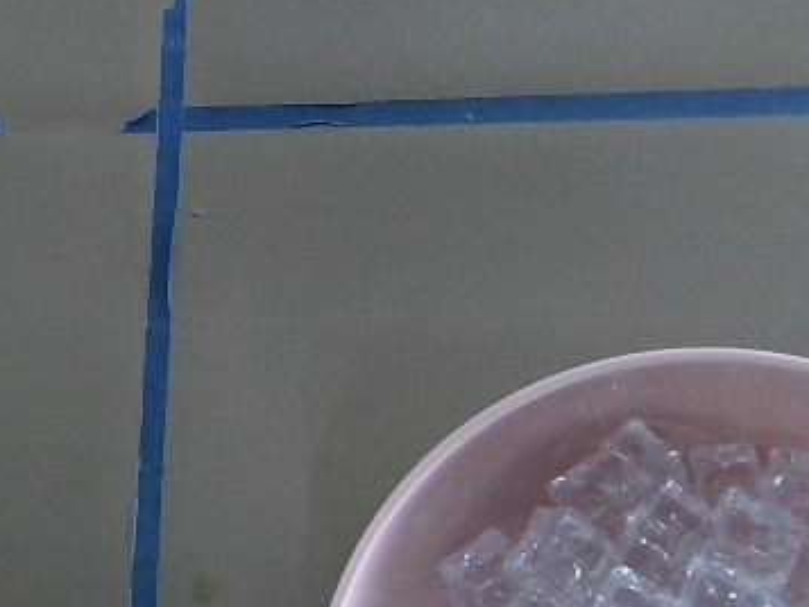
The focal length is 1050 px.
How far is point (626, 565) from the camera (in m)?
0.311
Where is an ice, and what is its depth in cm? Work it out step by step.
Location: (717, 465)
Endpoints: (690, 476), (759, 469)
Apparent size = sqrt((759 - 690)**2 + (476 - 469)**2) = 69 px
True size ~ 2.0 cm
Depth = focal length * true size / apparent size = 1050 * 2.0 / 69 = 30.4 cm
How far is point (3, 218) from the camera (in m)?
0.417
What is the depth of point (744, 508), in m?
0.306
